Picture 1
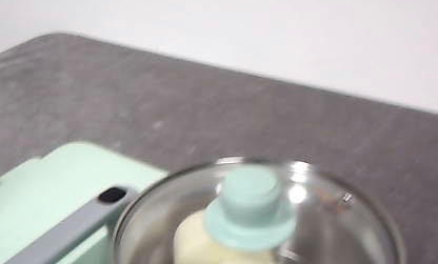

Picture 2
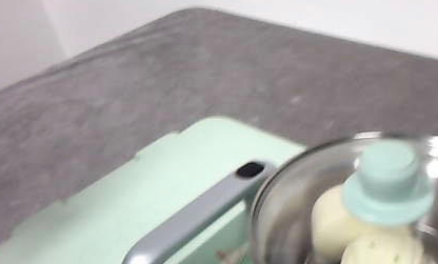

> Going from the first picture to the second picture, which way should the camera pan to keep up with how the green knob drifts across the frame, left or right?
right
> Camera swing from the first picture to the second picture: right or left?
left
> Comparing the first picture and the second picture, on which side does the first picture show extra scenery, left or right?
right
